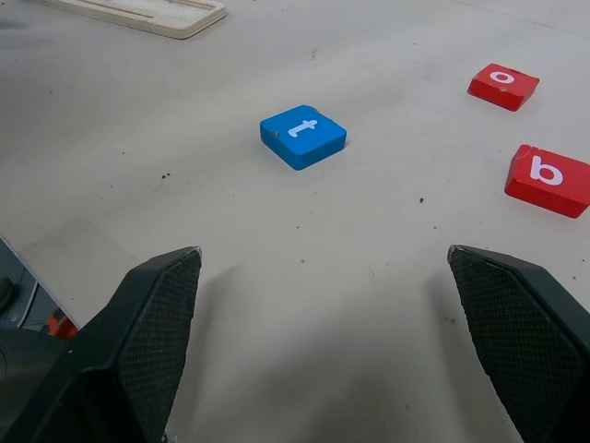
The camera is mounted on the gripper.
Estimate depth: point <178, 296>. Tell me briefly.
Roughly 0.08 m from the viewpoint.
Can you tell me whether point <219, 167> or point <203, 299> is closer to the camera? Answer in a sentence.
It's point <203, 299>.
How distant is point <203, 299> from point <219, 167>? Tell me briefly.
Close to 0.07 m.
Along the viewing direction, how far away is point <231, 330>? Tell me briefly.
Estimated at 0.11 m.
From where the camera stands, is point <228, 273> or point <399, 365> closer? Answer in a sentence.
Point <399, 365> is closest.
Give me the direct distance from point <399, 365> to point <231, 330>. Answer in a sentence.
It comes to 0.05 m.
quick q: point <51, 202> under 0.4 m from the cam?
yes
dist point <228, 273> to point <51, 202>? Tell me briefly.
Roughly 0.08 m.
